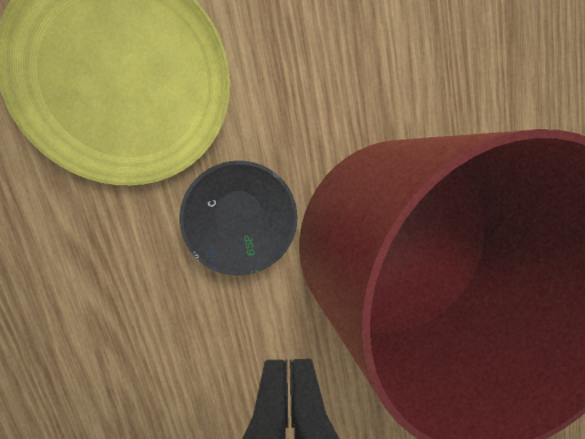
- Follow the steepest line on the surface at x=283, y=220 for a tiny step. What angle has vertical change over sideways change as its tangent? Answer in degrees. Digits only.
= 47
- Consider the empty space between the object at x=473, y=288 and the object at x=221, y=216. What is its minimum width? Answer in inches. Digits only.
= 0.4
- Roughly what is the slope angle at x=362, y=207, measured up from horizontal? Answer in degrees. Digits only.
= 90
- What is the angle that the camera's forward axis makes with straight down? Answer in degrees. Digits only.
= 15
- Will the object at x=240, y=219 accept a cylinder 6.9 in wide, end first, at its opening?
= Nope
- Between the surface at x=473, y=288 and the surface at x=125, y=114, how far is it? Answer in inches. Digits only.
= 14.4
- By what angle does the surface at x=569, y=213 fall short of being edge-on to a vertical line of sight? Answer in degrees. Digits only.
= 0
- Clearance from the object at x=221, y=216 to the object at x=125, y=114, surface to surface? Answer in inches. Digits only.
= 0.6
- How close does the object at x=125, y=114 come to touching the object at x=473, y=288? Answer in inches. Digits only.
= 3.9
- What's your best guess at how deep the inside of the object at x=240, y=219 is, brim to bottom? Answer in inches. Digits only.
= 1.0
